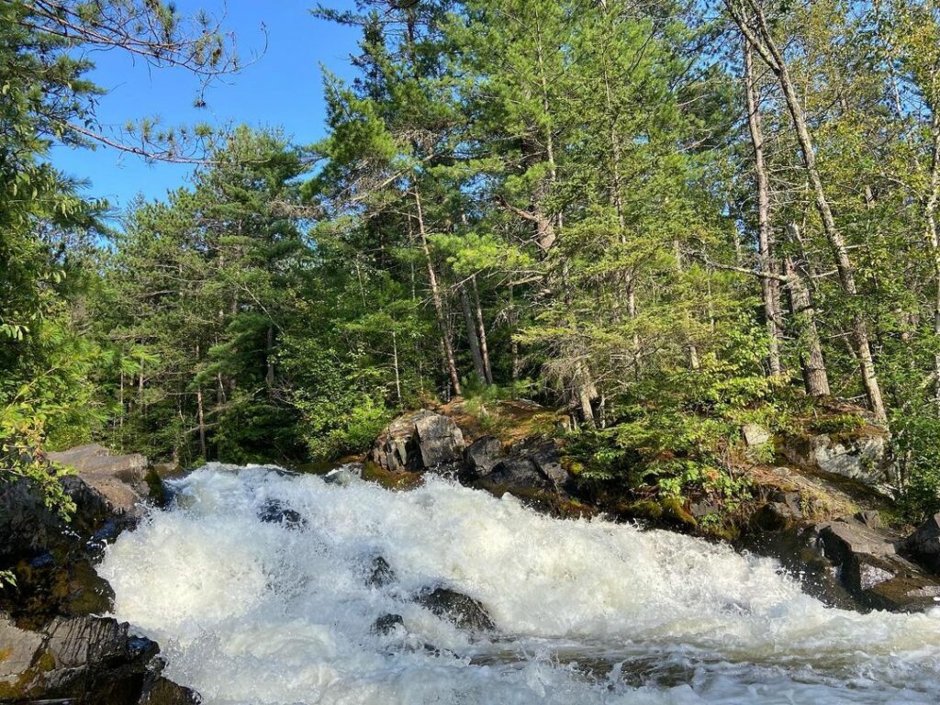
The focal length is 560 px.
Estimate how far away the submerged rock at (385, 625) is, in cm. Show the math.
Edges: (373, 631), (400, 615)
True size ≈ 34.8 cm
Apparent size = sqrt((400 - 373)^2 + (631 - 615)^2) = 31 px
Depth = focal length * true size / apparent size = 560 * 34.8 / 31 = 628.6 cm
